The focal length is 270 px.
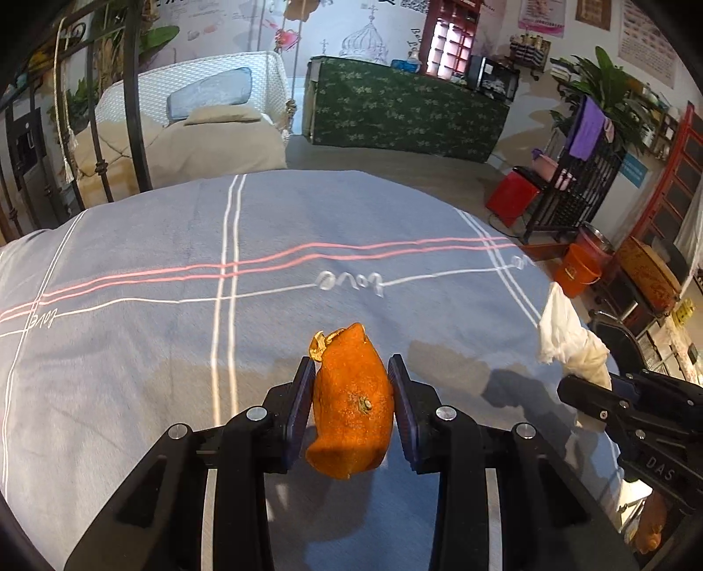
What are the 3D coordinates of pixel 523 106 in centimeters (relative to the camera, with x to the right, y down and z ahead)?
(163.7, -181.2, 173.2)

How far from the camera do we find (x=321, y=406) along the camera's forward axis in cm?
9.8

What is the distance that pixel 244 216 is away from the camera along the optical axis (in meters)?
0.29

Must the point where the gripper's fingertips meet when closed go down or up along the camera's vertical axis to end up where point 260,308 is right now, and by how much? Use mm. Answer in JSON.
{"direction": "up", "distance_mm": 24}

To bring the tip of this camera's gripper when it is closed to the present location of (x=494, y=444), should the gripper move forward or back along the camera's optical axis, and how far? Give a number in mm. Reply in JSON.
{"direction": "back", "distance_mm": 67}

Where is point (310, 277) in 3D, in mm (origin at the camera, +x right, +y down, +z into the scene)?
(-39, -16, 241)

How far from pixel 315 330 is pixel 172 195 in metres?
0.31

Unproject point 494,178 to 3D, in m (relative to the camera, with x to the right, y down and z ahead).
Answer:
(1.272, -1.059, 2.043)

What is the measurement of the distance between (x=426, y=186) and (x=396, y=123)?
727 mm

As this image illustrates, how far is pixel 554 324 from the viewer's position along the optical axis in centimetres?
11.7

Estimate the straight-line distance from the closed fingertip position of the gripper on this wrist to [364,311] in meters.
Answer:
0.10

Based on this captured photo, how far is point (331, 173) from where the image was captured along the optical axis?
0.39 m

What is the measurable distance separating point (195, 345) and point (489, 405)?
0.754 ft

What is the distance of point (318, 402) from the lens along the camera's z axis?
0.332ft

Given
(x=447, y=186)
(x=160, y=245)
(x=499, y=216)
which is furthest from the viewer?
(x=447, y=186)

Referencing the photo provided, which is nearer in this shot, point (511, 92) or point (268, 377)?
point (268, 377)

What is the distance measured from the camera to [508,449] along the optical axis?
0.196 feet

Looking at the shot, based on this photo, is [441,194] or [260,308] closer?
[260,308]

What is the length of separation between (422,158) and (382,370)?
7.438ft

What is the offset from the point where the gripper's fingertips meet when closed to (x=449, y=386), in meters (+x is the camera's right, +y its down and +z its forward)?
(0.073, 0.035, 0.058)

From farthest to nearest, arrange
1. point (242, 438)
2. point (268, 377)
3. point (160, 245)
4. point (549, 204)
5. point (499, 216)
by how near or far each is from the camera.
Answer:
point (499, 216) > point (549, 204) > point (160, 245) > point (268, 377) > point (242, 438)

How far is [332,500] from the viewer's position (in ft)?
0.41

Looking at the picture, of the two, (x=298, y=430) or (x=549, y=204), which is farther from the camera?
(x=549, y=204)

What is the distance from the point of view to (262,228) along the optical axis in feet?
0.91

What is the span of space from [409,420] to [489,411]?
141 millimetres

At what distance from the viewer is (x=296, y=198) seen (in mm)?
325

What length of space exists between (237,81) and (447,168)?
165.9cm
